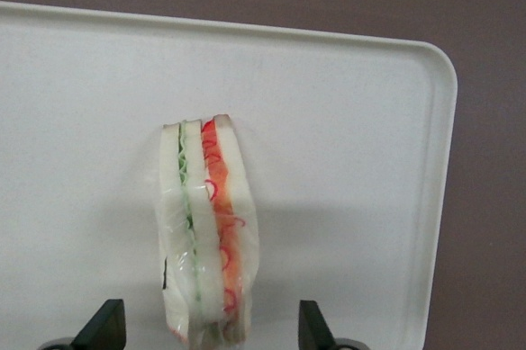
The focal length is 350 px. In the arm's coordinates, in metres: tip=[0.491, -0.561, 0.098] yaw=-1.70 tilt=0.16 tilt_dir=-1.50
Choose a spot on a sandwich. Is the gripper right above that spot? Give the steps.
Sandwich: at (207, 238)
Going straight down, the gripper lands at: (212, 301)
Error right in the image ≈ -0.001 m
Error up in the image ≈ 0.030 m
Image right, in the arm's axes = (cos(yaw), sin(yaw)) = (cos(-1.70), sin(-1.70)) = (-0.129, -0.992)
Image up, in the arm's axes = (-sin(yaw), cos(yaw)) = (0.992, -0.129)
Move = error right * image right + error up * image up = -0.001 * (-0.129, -0.992) + 0.030 * (0.992, -0.129) = (0.030, -0.003) m
Goal = tip + move = (0.491, -0.561) + (0.030, -0.003) = (0.521, -0.564) m
Length of the move = sqrt(0.030^2 + (-0.003)^2) = 0.030 m
Lined up (within 0.02 m)? 0.030 >= 0.02, so no
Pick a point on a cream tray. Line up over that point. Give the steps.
Cream tray: at (58, 112)
Going straight down, the gripper lands at: (212, 301)
Error right in the image ≈ -0.092 m
Error up in the image ≈ 0.100 m
Image right, in the arm's axes = (cos(yaw), sin(yaw)) = (cos(-1.70), sin(-1.70)) = (-0.129, -0.992)
Image up, in the arm's axes = (-sin(yaw), cos(yaw)) = (0.992, -0.129)
Move = error right * image right + error up * image up = -0.092 * (-0.129, -0.992) + 0.100 * (0.992, -0.129) = (0.111, 0.078) m
Goal = tip + move = (0.491, -0.561) + (0.111, 0.078) = (0.602, -0.483) m
Length of the move = sqrt(0.111^2 + 0.078^2) = 0.136 m
Already lined up (within 0.02 m)? 0.136 >= 0.02, so no
